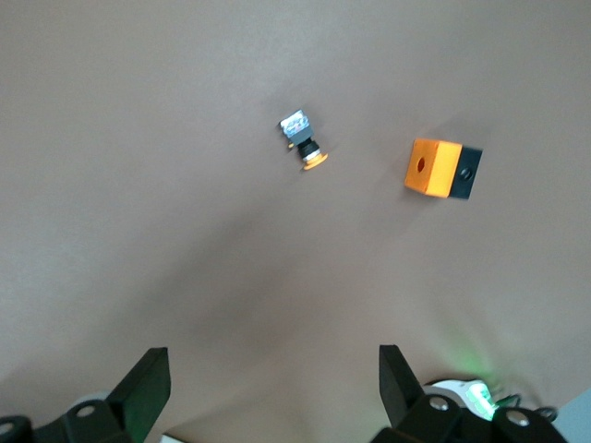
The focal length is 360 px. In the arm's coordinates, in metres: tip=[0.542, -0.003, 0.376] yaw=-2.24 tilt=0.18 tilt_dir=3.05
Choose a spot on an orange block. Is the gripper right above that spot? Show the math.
Orange block: pixel (434, 157)
Going straight down, the gripper lands at: (262, 197)
Offset right in the picture ~ 0.230 m
Offset up in the picture ~ 0.059 m
Picture right, in the arm's axes = (cos(yaw), sin(yaw)) = (cos(-2.24), sin(-2.24)) = (-0.620, -0.784)
Picture up, in the arm's axes = (-sin(yaw), cos(yaw)) = (0.784, -0.620)
Move = offset right * picture right + offset up * picture up = 0.230 * (-0.620, -0.784) + 0.059 * (0.784, -0.620) = (-0.096, -0.217) m
New position = tip + move = (0.542, -0.003) + (-0.096, -0.217) = (0.446, -0.220) m
Length of the move = sqrt((-0.096)**2 + (-0.217)**2) = 0.237 m
Lined up (within 0.02 m)? 0.237 >= 0.02, so no
